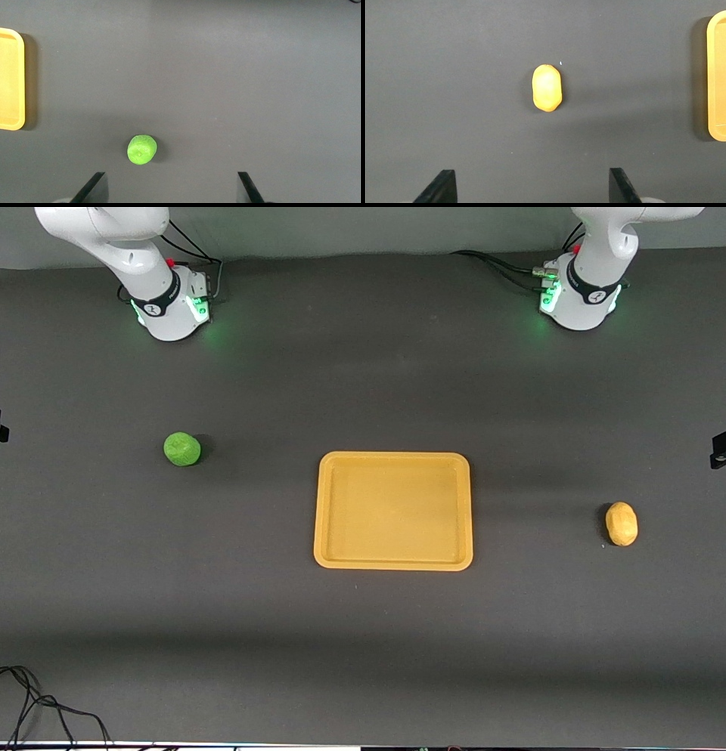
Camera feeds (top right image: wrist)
1. The potato at (547, 87): how wide? Roughly is fine.
Around 6 centimetres, I'd say.
2. Length of the potato at (547, 87) (longest side)? Roughly is fine.
Approximately 9 centimetres.
3. Find the depth of the potato at (547, 87). Roughly is fine.
Looks like 48 centimetres.
